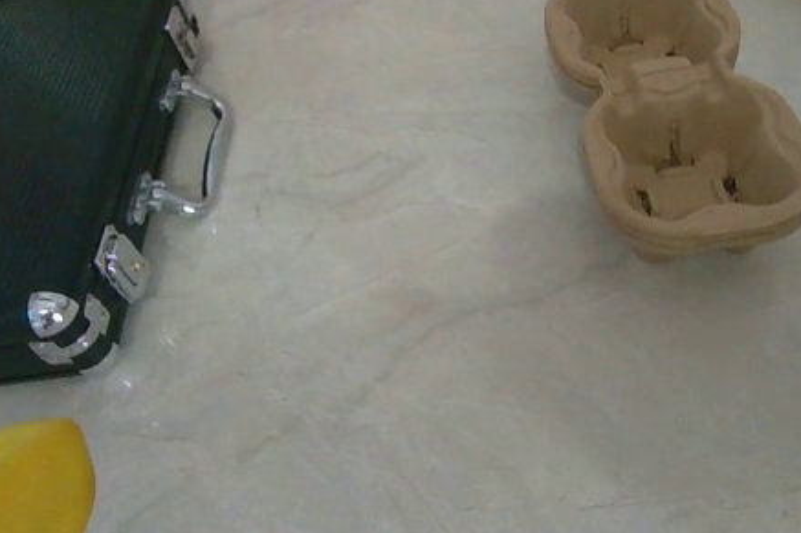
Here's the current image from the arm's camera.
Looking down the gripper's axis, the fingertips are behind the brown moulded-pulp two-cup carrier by 29.4 centimetres.
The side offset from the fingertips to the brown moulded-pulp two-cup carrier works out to 14.4 centimetres right.
